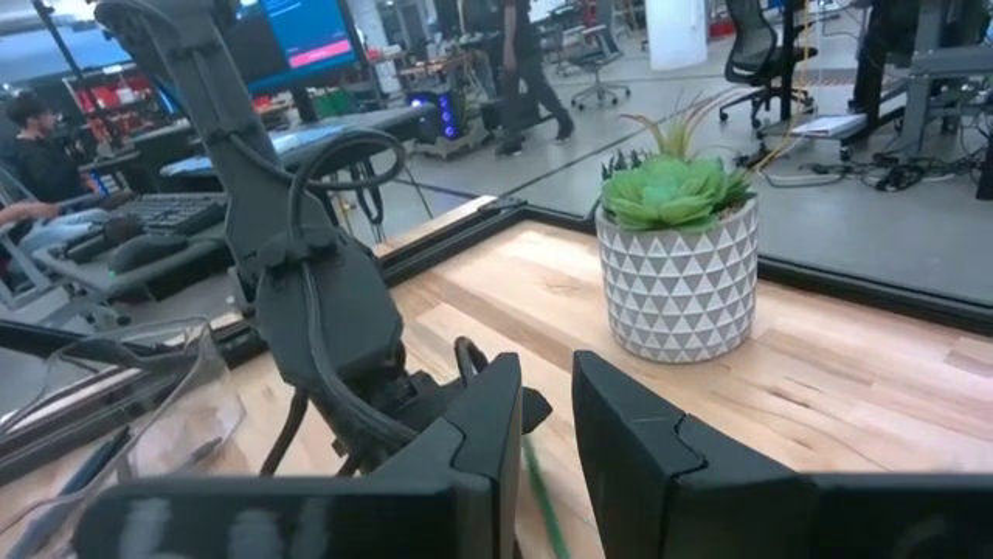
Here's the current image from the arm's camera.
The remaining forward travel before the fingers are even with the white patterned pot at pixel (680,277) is 10.8 inches.
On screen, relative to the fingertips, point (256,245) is higher.
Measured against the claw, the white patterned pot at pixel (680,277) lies right.
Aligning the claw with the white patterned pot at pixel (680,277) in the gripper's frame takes 5.2 inches right and 3.2 inches down.
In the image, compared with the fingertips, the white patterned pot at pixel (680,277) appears higher.
